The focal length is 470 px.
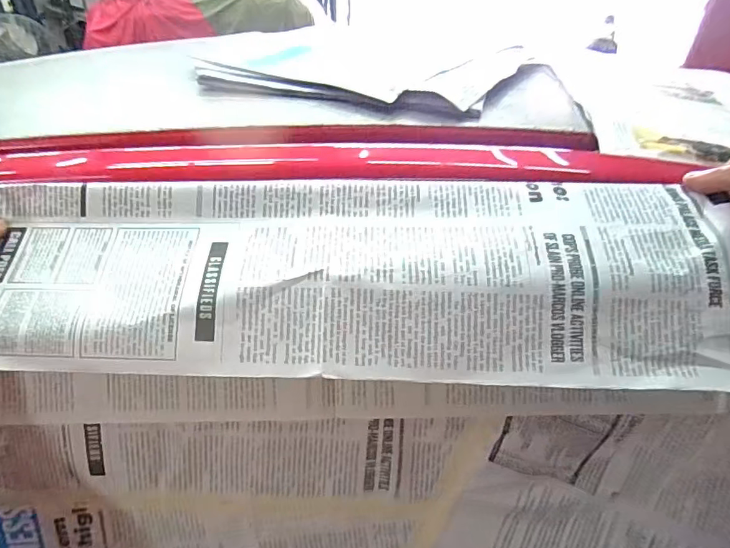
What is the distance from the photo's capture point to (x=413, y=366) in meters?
0.281

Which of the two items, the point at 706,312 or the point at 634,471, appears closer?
the point at 706,312

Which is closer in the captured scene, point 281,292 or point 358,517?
point 281,292

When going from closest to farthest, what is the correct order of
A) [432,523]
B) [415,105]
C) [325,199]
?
[325,199], [432,523], [415,105]

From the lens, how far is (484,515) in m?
0.359

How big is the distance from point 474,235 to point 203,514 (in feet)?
0.939

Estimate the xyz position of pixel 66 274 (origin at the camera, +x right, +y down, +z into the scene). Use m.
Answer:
(-0.195, 0.000, 0.295)

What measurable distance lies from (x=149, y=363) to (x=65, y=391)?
10.5 cm

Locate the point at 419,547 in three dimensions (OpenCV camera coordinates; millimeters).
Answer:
(41, 211, 364)

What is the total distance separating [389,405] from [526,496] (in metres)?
0.131

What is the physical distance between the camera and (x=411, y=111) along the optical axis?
411mm

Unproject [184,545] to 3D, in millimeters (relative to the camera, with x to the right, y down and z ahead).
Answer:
(-141, 212, 353)

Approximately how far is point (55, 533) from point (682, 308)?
0.465 meters

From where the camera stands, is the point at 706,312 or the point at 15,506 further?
the point at 15,506

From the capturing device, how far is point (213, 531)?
35.2 centimetres

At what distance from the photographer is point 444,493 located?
35.7cm

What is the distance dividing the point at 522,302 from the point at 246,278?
6.57 inches

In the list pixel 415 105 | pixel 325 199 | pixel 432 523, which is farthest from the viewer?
pixel 415 105

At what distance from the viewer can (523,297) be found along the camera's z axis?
11.45 inches

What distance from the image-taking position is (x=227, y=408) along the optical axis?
12.95 inches

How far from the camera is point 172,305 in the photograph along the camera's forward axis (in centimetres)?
28.0

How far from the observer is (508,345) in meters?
0.288

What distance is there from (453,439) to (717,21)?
4.914ft
